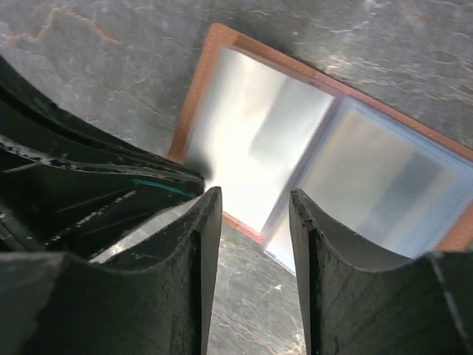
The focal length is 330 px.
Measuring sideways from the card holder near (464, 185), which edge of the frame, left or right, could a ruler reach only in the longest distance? Left.
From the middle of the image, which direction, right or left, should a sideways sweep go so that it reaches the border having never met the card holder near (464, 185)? Left.
